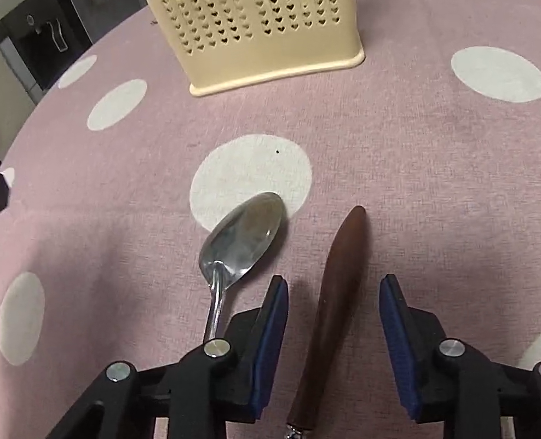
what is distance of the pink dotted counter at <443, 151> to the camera 0.156m.
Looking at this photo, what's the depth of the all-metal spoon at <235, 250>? 0.144m.
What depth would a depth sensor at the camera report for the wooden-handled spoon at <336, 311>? 0.126m.
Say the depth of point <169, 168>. 0.209m.
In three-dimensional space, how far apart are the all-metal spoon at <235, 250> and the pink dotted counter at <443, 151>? 0.116m.
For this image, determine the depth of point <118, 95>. 0.295m.
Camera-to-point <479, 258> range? 0.123m.
